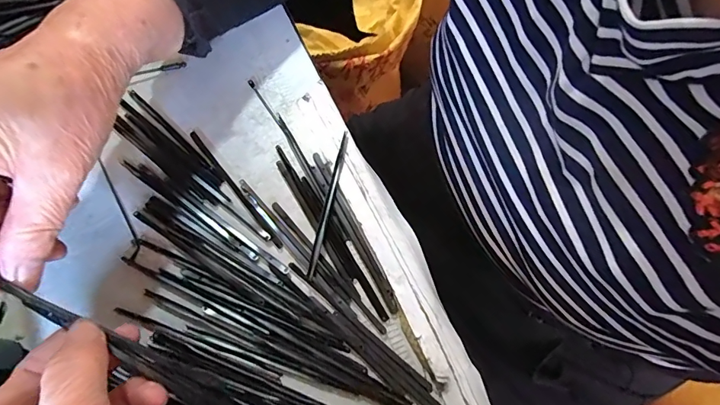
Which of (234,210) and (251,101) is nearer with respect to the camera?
(234,210)

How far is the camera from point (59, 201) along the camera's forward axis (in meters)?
0.190

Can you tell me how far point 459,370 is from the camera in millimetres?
215

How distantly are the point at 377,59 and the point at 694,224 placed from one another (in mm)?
539

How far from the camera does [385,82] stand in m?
0.724

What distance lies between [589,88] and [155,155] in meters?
0.248

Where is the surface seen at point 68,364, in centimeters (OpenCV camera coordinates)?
(-10.7, 5.9, 15.5)

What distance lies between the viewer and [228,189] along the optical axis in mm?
265

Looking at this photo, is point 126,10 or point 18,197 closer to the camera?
point 18,197

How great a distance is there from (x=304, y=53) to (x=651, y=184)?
0.764 ft

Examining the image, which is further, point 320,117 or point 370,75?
point 370,75

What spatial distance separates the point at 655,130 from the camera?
171 millimetres

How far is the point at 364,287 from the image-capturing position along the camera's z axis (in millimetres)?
239

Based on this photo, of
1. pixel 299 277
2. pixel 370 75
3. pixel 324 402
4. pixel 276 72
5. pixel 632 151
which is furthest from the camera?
pixel 370 75

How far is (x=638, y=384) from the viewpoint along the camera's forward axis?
0.323m

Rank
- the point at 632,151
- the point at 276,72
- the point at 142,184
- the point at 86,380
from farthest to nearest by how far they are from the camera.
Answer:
the point at 276,72
the point at 142,184
the point at 632,151
the point at 86,380

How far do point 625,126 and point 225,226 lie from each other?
21.1cm

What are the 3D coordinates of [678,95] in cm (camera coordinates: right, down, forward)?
(12.1, -4.0, 16.4)

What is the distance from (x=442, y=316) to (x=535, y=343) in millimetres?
129

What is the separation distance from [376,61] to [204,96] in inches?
15.48

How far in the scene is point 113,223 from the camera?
0.844 feet

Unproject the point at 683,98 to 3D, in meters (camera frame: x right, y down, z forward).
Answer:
(0.122, -0.039, 0.163)

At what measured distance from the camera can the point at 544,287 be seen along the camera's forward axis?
24.7cm
